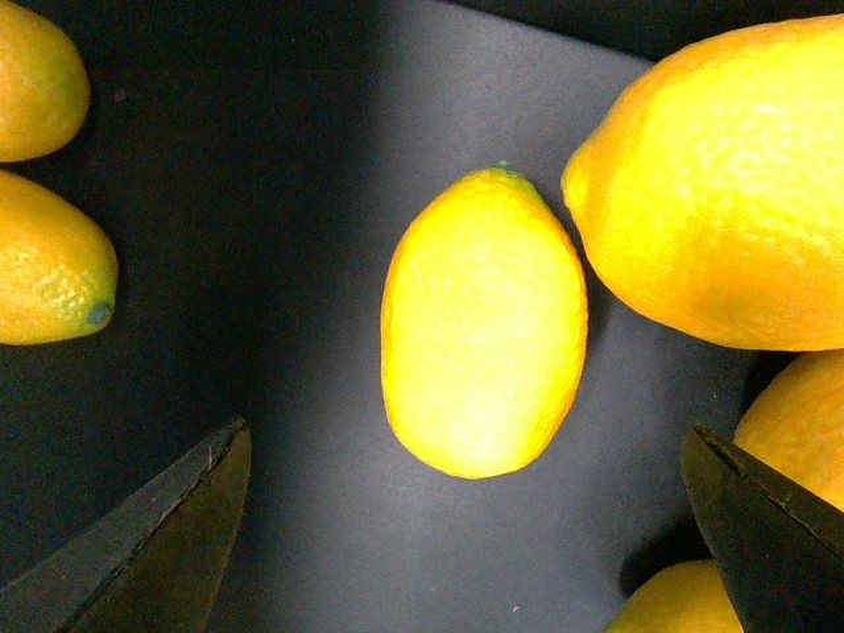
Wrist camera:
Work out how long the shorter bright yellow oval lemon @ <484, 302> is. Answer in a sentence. I'd guess 7.8 cm.
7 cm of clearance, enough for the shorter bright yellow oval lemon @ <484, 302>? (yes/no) Yes
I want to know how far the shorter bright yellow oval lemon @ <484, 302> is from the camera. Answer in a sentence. It's roughly 11.9 cm from the lens.
